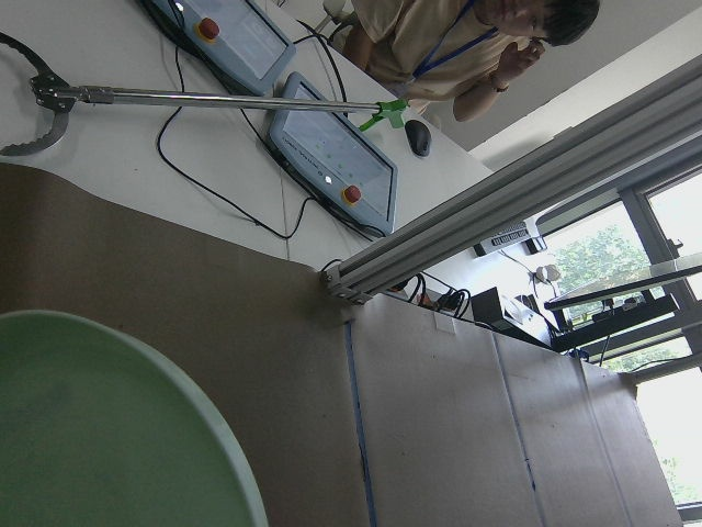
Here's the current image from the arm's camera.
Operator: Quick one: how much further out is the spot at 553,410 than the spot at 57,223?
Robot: Approximately 60.3 cm.
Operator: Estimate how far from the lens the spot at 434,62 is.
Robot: Approximately 132.6 cm.
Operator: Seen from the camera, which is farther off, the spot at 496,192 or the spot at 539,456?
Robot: The spot at 539,456.
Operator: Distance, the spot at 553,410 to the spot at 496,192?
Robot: Approximately 63.2 cm.
